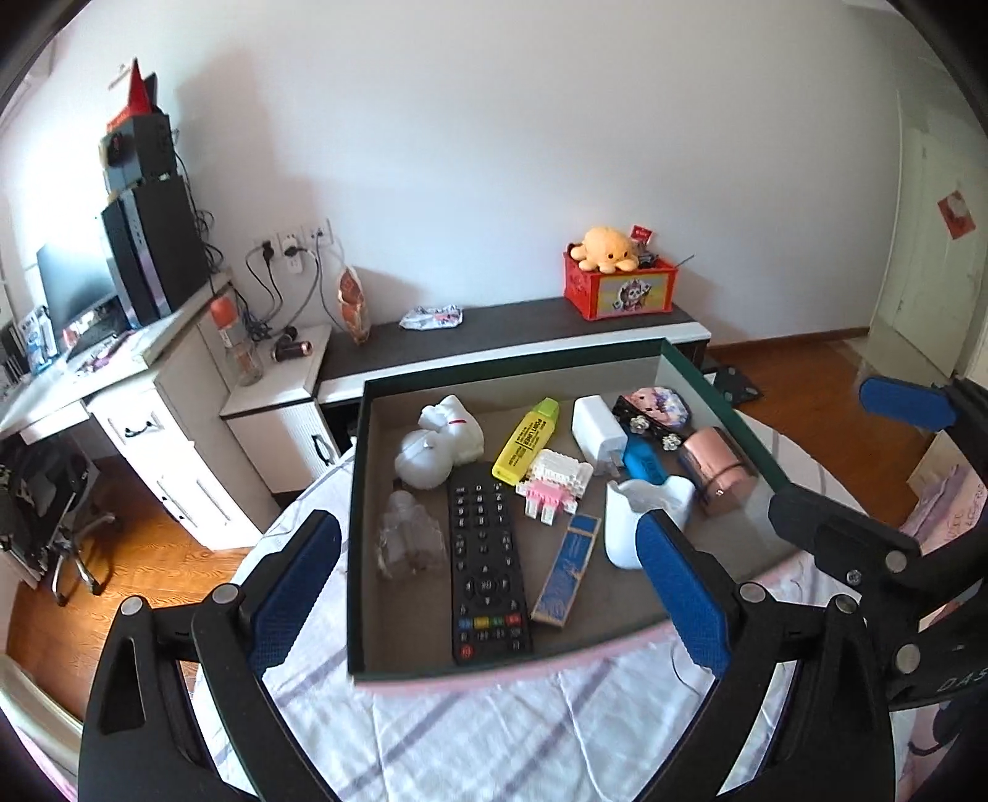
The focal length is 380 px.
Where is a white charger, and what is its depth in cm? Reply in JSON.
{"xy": [598, 435], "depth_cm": 26.4}
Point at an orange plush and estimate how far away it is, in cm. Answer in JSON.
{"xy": [605, 248], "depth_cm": 100.6}
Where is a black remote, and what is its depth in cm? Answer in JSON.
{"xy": [488, 591], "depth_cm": 20.3}
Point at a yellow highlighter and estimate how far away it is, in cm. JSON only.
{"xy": [536, 427], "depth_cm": 29.8}
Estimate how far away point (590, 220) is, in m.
1.132
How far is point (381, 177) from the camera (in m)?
0.937
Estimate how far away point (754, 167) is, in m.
1.029
